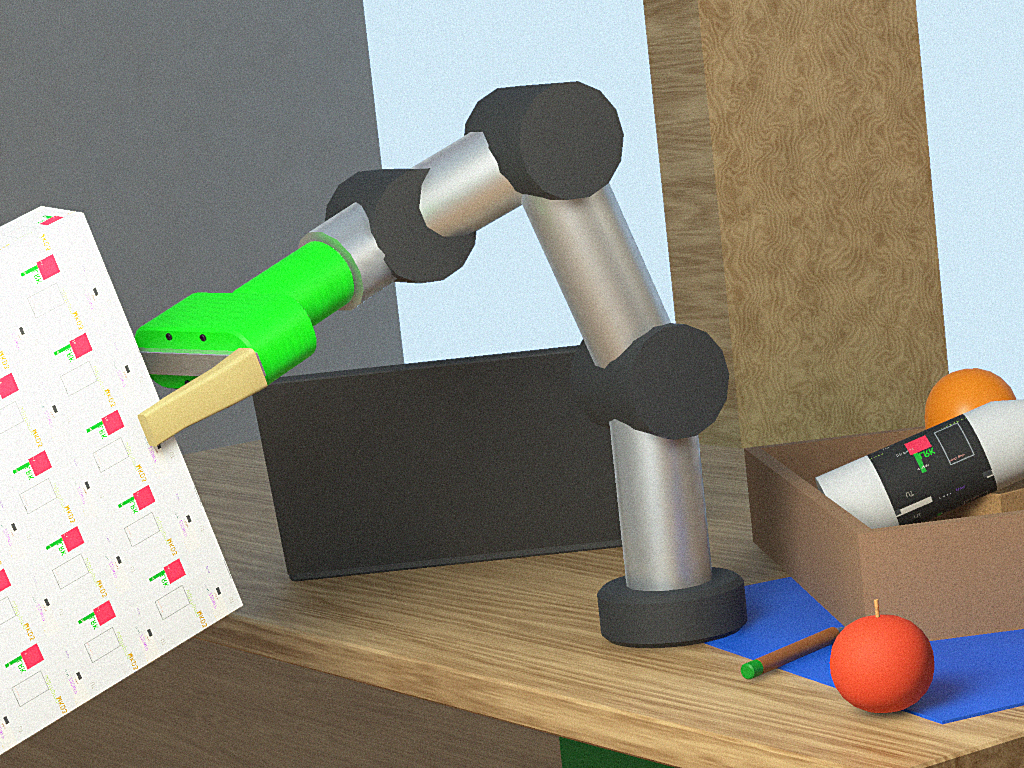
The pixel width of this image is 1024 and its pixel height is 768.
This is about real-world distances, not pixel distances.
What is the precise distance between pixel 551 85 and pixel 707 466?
85.5cm

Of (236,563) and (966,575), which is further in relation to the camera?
(236,563)

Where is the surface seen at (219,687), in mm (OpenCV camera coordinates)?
(-594, 616, 5471)

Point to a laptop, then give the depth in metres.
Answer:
[435, 465], 2.105 metres

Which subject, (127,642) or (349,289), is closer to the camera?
(127,642)

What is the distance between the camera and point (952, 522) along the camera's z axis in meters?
1.72

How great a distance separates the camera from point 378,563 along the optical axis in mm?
2166

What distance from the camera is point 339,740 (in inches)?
194.32

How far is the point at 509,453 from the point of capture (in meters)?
2.10

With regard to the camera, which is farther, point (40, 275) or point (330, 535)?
point (330, 535)

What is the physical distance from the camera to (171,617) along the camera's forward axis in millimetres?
1638

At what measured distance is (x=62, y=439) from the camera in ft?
5.19

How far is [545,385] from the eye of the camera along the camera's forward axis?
2062mm

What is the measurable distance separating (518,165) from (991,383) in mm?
478

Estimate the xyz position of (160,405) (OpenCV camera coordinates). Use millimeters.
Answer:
(-209, 13, 1604)

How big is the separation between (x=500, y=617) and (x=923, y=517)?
312 millimetres

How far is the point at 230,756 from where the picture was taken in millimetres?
4906

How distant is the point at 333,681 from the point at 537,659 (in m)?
3.65
